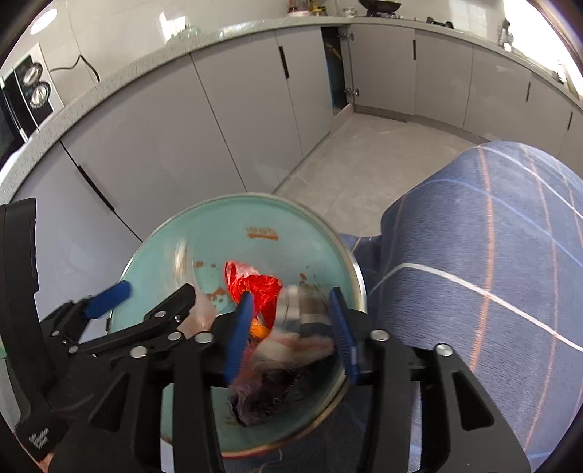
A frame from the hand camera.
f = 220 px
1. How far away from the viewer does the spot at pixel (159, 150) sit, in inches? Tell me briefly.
Looking through the camera, the spot at pixel (159, 150) is about 18.8 in away.
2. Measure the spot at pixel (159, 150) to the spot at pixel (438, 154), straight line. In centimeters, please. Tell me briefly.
The distance from the spot at pixel (159, 150) to the spot at pixel (438, 154) is 141.8 cm.
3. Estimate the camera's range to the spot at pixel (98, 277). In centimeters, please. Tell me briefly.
The spot at pixel (98, 277) appears at a camera distance of 42.8 cm.
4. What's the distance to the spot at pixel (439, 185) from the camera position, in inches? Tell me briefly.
The distance from the camera to the spot at pixel (439, 185) is 5.9 in.
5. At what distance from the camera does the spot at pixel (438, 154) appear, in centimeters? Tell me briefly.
The camera is separated from the spot at pixel (438, 154) by 108.1 cm.
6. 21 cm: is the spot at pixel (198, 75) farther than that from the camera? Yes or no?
yes
